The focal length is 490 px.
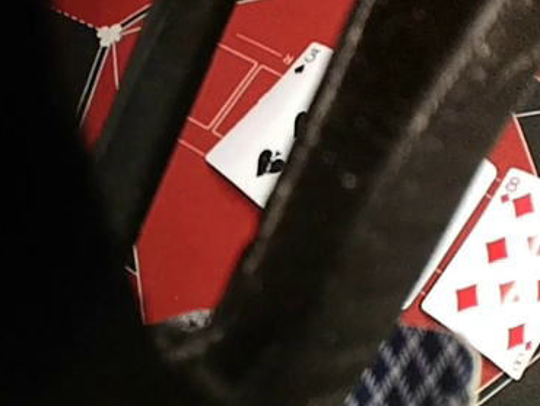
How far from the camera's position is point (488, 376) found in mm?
200

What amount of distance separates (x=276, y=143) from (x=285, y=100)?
0.03 m

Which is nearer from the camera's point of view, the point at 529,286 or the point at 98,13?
the point at 529,286

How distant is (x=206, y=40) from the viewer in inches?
3.09

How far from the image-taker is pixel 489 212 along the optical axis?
21.8cm

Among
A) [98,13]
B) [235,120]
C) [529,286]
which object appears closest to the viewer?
[529,286]

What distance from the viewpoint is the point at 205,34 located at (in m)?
0.08

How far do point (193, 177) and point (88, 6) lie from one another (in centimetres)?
14.1

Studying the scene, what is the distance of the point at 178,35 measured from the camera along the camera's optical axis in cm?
7.6

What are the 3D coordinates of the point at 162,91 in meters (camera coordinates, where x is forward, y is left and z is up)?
(0.076, 0.017, 0.018)

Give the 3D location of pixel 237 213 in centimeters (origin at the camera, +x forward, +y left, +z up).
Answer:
(23.3, 1.6, -0.5)

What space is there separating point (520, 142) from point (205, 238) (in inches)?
6.53

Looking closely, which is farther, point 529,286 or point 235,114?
point 235,114

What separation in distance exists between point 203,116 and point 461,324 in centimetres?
16.2

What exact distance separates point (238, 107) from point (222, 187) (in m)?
0.04

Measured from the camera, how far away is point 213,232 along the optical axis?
231 millimetres

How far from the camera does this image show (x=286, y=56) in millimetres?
253

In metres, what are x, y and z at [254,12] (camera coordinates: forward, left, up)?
(0.264, 0.007, 0.108)

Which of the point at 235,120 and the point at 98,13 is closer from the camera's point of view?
the point at 235,120

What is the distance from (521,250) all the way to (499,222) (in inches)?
0.66

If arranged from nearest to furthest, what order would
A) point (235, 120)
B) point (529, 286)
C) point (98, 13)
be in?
1. point (529, 286)
2. point (235, 120)
3. point (98, 13)

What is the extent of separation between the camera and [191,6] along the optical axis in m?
0.08

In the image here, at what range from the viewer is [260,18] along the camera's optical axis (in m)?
0.26
